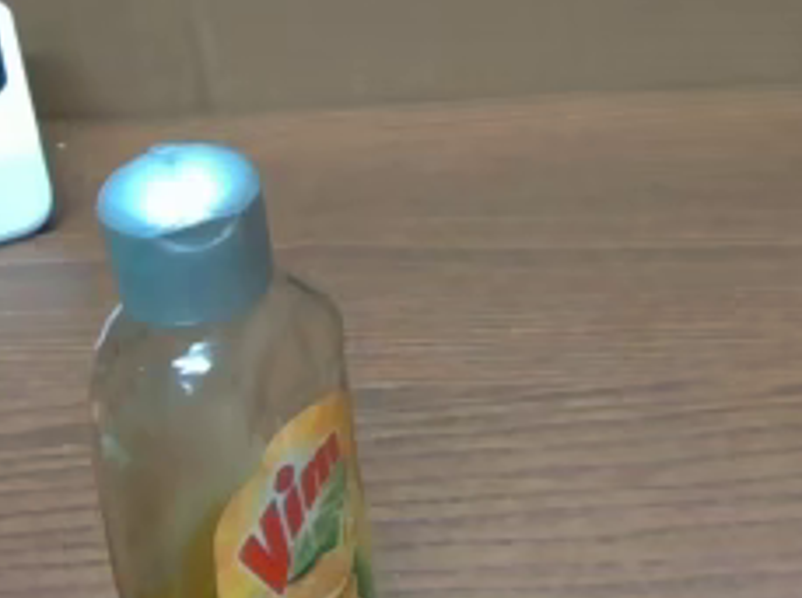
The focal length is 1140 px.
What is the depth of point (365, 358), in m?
0.428
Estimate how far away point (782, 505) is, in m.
0.342
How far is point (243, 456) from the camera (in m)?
0.225
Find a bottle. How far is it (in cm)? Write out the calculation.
Pixel: (215, 389)
Edges: (101, 482), (353, 444)
Size in the image = √((353 - 101)² + (482 - 444)²) = 255 px
Real size ≈ 5.3 cm
Depth = focal length × real size / size in the image = 1140 × 5.3 / 255 = 23.7 cm
